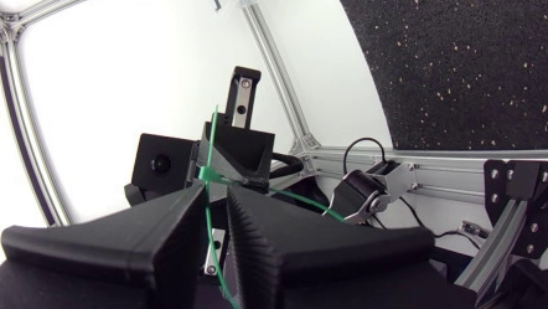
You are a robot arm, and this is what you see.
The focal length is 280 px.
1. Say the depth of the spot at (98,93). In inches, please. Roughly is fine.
I'd say 26 in.
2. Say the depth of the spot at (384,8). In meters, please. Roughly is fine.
The camera is 0.40 m from the spot at (384,8).
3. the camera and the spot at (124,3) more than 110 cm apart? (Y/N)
N
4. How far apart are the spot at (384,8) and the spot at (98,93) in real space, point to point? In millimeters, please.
Estimated: 726 mm.
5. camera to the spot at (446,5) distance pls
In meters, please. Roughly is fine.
Estimated at 0.30 m.
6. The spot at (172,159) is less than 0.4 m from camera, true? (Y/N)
Y
